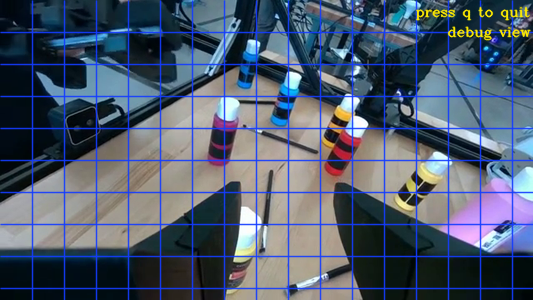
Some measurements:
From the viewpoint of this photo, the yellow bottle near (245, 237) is 213 mm away.
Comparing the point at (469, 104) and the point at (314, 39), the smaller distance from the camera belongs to the point at (314, 39).
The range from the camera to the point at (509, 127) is 3133 mm.
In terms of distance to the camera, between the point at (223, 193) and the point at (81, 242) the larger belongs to the point at (81, 242).
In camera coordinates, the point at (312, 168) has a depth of 445 mm.
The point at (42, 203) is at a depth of 289 mm.
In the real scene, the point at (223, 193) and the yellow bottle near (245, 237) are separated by 132 mm, point to point.
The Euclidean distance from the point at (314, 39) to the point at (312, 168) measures 1641 mm.
